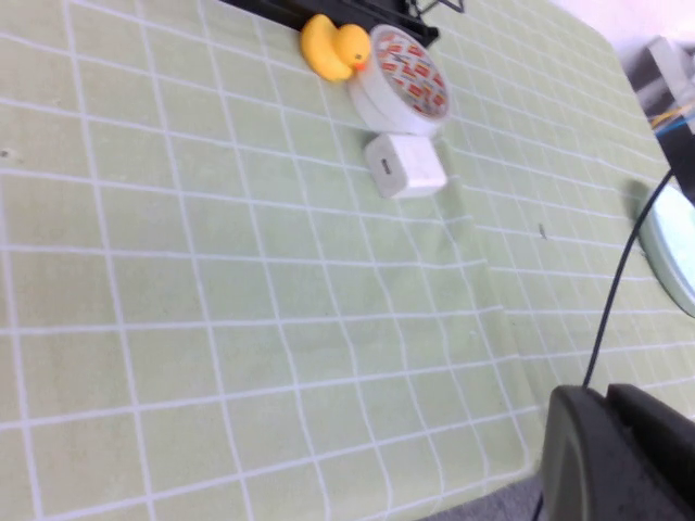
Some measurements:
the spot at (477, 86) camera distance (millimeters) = 701
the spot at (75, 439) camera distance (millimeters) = 279
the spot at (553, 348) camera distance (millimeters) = 574
